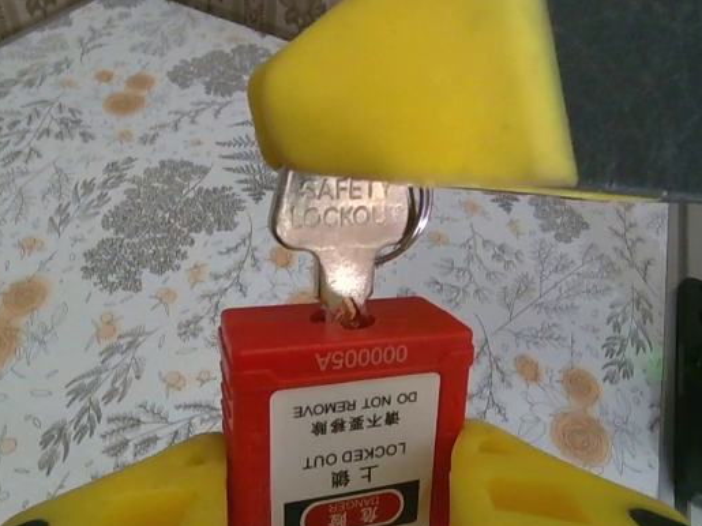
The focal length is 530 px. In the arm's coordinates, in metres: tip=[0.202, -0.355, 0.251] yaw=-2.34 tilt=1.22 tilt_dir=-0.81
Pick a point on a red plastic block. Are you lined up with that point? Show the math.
Red plastic block: at (342, 420)
Spot straight below the gripper: (335, 455)
Gap right in the image ≈ -0.001 m
Gap up in the image ≈ -0.004 m
Image right, in the arm's axes = (cos(yaw), sin(yaw)) = (cos(-2.34), sin(-2.34)) = (-0.696, -0.718)
Image up, in the arm's axes = (-sin(yaw), cos(yaw)) = (0.718, -0.696)
Move = gap right · image right + gap up · image up = -0.001 · (-0.696, -0.718) + (-0.004) · (0.718, -0.696) = (-0.002, 0.004) m
Target = tip + move = (0.202, -0.355) + (-0.002, 0.004) = (0.200, -0.351) m
Length of the move = √((-0.002)² + 0.004²) = 0.004 m
Lined up (within 0.02 m)? 0.004 < 0.02, so yes
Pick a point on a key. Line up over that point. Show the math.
Key: at (337, 218)
Spot straight below the gripper: (335, 455)
Gap right in the image ≈ -0.003 m
Gap up in the image ≈ 0.019 m
Image right, in the arm's axes = (cos(yaw), sin(yaw)) = (cos(-2.34), sin(-2.34)) = (-0.696, -0.718)
Image up, in the arm's axes = (-sin(yaw), cos(yaw)) = (0.718, -0.696)
Move = gap right · image right + gap up · image up = -0.003 · (-0.696, -0.718) + 0.019 · (0.718, -0.696) = (0.016, -0.011) m
Target = tip + move = (0.202, -0.355) + (0.016, -0.011) = (0.218, -0.366) m
Length of the move = √(0.016² + (-0.011)²) = 0.019 m
Lined up already (within 0.02 m)? 0.019 < 0.02, so yes
